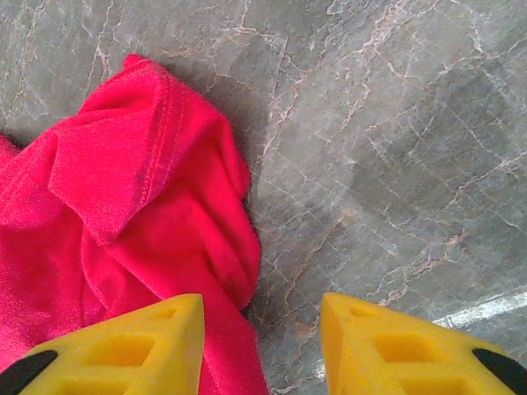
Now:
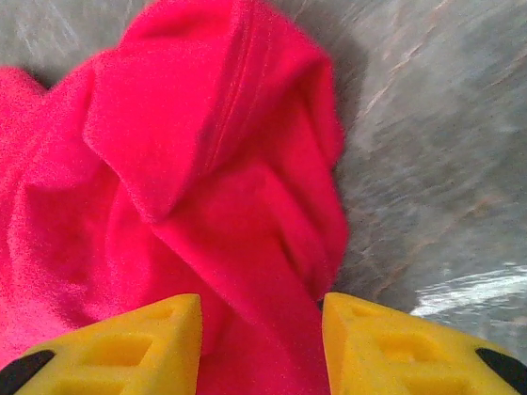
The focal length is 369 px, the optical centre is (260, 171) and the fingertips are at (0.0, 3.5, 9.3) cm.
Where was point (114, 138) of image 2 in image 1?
[72, 184]
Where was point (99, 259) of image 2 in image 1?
[61, 287]
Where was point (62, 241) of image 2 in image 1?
[29, 273]
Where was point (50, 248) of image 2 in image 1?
[19, 280]
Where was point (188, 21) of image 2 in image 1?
[130, 95]
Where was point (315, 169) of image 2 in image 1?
[229, 199]
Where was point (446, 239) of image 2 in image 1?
[326, 245]
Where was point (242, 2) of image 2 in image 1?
[163, 82]
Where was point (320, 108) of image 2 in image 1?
[227, 154]
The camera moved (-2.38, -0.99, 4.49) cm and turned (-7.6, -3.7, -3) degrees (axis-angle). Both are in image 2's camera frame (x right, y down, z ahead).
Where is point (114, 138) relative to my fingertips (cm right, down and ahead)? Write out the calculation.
Same point in image 1: (72, 184)
Lens distortion: small
Without the rotation = (72, 184) rotated by (7.6, 3.7, 3) degrees = (101, 126)
Disparity in x = 101 - 114 = -13 px
Pixels from centre = 101 - 260 = -159 px
Depth = (focal length * move right - pixels from centre * move ahead) / disparity = (369 * (-2.38) - (-159) * 4.49) / (-13) = (-878.22 - (-713.91)) / (-13) = -164.31 / (-13) = 12.6 cm
Right of the camera = (x - centre x) * depth / focal length = (114 - 260) * 12.6 / 369 = -5.0 cm
Down from the camera = (y - centre y) * depth / focal length = (138 - 171) * 12.6 / 369 = -1.1 cm
From the fingertips = (right, down, depth) - fingertips = (-5.0, -1.1, 12.6) - (0.0, 3.5, 9.3) = (-5.0, -4.6, 3.3) cm
Between the fingers? no
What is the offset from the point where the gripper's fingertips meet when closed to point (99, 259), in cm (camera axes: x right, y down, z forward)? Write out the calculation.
Same point in image 1: (61, 287)
Lens distortion: small
Without the rotation = (61, 287) rotated by (7.6, 3.7, 3) degrees = (92, 223)
Disparity in y = 223 - 259 = -36 px
Pixels from centre = 223 - 171 = 52 px
Depth = (focal length * move down - pixels from centre * move ahead) / disparity = (369 * (-0.99) - 52 * 4.49) / (-36) = (-365.31 - 233.48) / (-36) = -598.79 / (-36) = 16.6 cm
Right of the camera = (x - centre x) * depth / focal length = (99 - 260) * 16.6 / 369 = -7.2 cm
Down from the camera = (y - centre y) * depth / focal length = (259 - 171) * 16.6 / 369 = 4.0 cm
From the fingertips = (right, down, depth) - fingertips = (-7.2, 4.0, 16.6) - (0.0, 3.5, 9.3) = (-7.2, 0.5, 7.3) cm
Between the fingers? no
